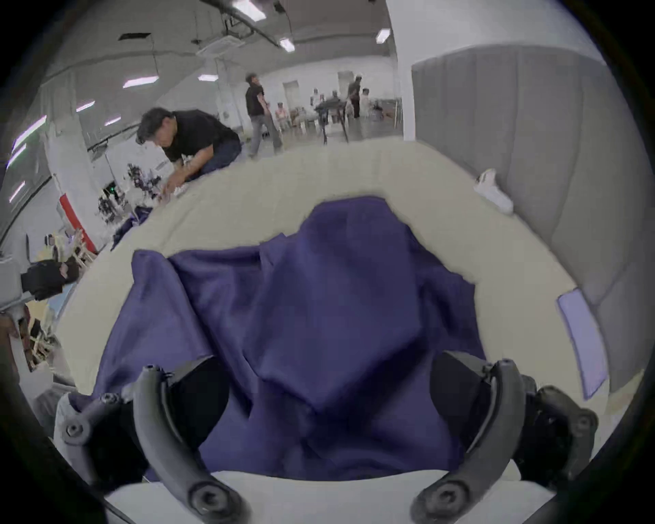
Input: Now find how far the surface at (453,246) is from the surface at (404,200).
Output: 14.3 cm
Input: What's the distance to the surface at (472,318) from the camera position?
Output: 16.4 cm
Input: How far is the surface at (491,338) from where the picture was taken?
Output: 14.9 cm
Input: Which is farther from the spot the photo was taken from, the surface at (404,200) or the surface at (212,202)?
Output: the surface at (212,202)
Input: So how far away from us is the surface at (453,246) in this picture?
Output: 24.7 cm
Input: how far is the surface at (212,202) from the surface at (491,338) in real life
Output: 70.6 cm
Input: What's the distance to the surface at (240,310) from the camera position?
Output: 21.5 cm
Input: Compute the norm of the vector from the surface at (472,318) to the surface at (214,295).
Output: 31.6 cm
